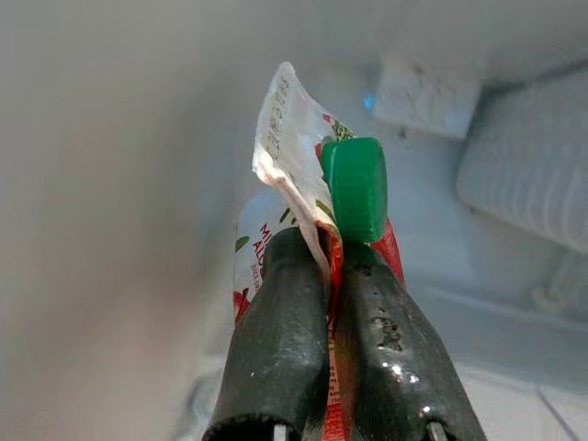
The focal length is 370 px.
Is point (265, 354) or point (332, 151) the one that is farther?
point (332, 151)

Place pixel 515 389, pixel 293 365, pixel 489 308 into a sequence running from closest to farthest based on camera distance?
pixel 293 365, pixel 515 389, pixel 489 308

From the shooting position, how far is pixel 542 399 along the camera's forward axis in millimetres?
247

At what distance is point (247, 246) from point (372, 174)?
0.209 ft

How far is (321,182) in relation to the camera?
8.7cm

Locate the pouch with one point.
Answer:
[294,175]

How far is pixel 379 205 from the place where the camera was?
0.310 feet

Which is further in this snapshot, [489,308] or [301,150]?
[489,308]

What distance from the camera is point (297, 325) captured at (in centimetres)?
6.2

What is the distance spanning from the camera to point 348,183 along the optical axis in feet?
0.29

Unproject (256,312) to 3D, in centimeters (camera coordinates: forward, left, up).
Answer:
(6.6, 0.6, -1.7)

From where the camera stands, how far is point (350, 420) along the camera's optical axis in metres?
0.06

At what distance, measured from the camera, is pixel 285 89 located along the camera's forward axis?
0.10 m

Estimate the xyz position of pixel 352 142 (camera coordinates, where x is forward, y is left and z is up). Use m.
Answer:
(0.096, -0.015, 0.019)

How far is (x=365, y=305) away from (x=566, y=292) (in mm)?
360

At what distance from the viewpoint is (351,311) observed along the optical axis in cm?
6.8
